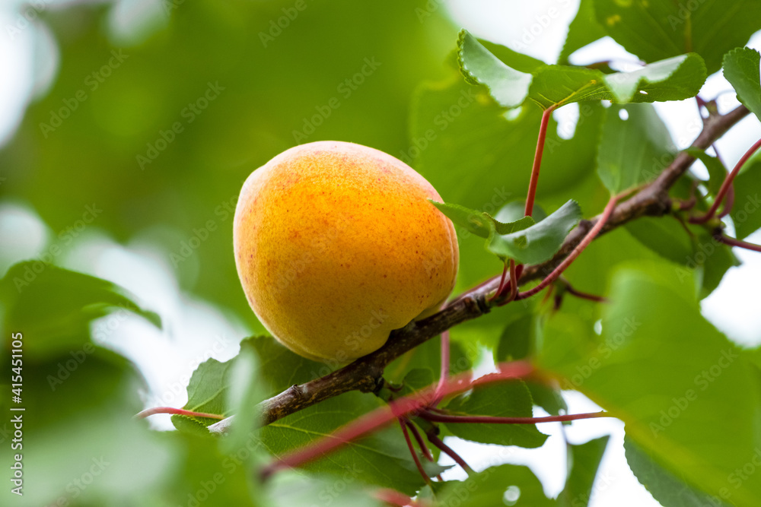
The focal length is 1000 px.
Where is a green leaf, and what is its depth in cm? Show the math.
Position in the image: (354, 454)
Edges: (276, 421), (434, 474)
Size in pixels = sqrt((434 - 276)^2 + (474 - 421)^2) = 167 px
True size: about 3.5 cm
Depth = focal length * true size / size in pixels = 1000 * 3.5 / 167 = 21.0 cm
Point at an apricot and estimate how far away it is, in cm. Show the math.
Position in the image: (341, 248)
Edges: (236, 207), (449, 292)
Size in pixels = sqrt((449 - 236)^2 + (292 - 207)^2) = 229 px
True size: about 4.5 cm
Depth = focal length * true size / size in pixels = 1000 * 4.5 / 229 = 19.7 cm
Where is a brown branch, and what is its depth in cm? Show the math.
Position in the image: (479, 296)
Edges: (216, 432), (745, 113)
Size in pixels = sqrt((745 - 216)^2 + (432 - 113)^2) = 618 px
True size: about 12.9 cm
Depth = focal length * true size / size in pixels = 1000 * 12.9 / 618 = 20.9 cm
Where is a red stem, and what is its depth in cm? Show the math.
Position in the image: (392, 413)
Edges: (262, 470), (529, 363)
Size in pixels = sqrt((529 - 262)^2 + (470 - 363)^2) = 288 px
True size: about 6.0 cm
Depth = focal length * true size / size in pixels = 1000 * 6.0 / 288 = 20.8 cm
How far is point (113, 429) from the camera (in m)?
0.151
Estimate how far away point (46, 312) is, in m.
0.202
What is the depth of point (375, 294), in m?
0.194
